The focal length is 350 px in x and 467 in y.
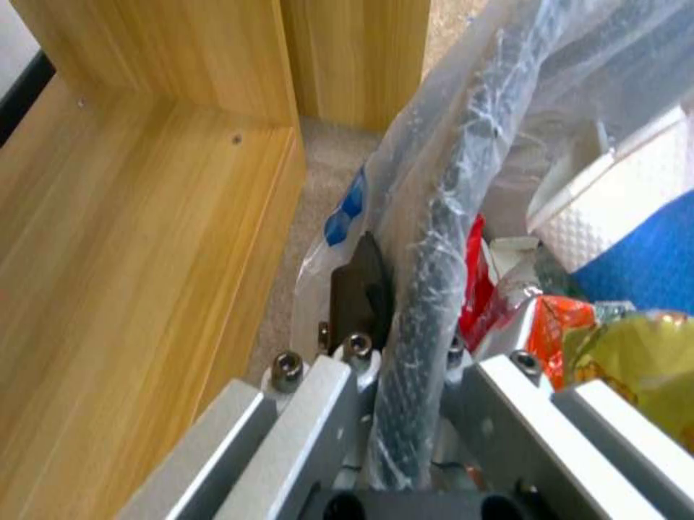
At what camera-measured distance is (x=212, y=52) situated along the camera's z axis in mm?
419

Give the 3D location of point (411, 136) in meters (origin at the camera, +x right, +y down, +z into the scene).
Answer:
(0.025, -0.035, 0.130)

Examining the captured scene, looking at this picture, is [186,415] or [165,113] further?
[165,113]

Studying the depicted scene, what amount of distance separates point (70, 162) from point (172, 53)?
0.178 meters

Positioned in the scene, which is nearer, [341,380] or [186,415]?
[341,380]

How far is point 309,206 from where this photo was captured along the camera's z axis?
1.727ft

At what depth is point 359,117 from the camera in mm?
559

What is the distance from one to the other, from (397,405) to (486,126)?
60 millimetres

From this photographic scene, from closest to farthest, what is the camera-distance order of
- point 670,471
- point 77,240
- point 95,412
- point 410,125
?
point 670,471
point 410,125
point 95,412
point 77,240

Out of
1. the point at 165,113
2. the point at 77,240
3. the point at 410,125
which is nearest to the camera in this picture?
the point at 410,125

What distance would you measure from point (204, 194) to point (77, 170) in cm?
18.0

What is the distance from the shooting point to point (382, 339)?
0.110 m

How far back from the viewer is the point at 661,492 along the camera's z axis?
6.4 centimetres

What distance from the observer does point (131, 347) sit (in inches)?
14.20

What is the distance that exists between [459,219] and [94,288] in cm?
42.7

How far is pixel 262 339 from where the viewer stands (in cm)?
45.2

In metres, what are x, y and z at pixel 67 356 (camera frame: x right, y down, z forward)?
(-0.284, 0.072, 0.359)

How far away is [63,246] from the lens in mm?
411

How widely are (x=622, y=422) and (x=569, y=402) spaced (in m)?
0.010

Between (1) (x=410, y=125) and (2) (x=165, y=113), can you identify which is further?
(2) (x=165, y=113)

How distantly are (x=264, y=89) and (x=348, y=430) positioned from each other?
0.406 m

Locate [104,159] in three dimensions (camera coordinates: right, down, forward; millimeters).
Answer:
(-316, -101, 460)

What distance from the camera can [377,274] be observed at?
0.119 meters
